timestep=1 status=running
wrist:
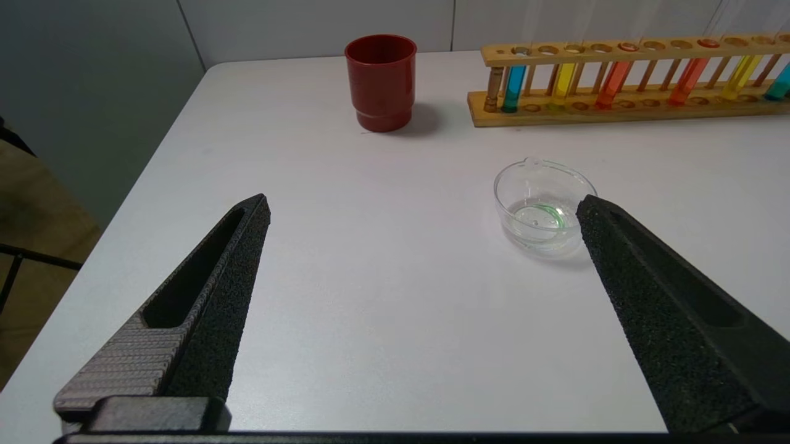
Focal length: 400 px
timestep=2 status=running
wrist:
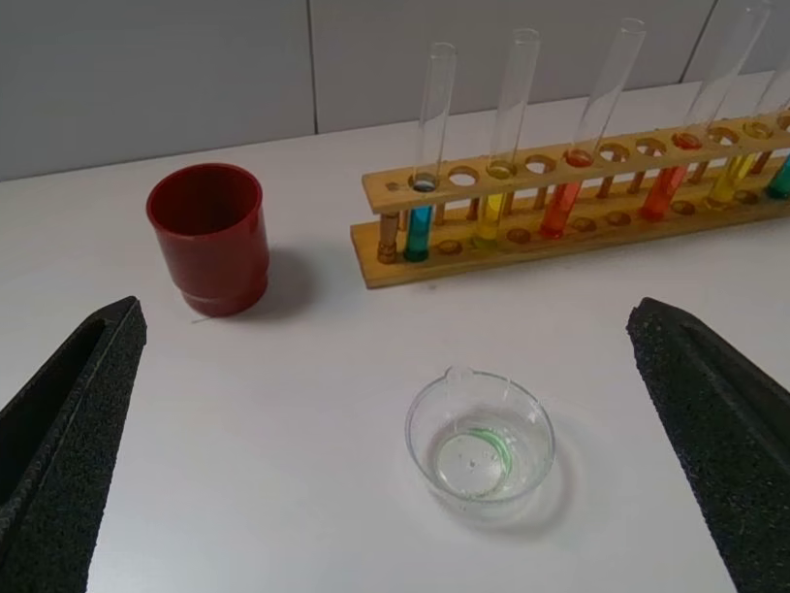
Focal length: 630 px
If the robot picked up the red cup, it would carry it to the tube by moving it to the right in the frame.
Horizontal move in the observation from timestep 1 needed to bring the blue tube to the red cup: left.
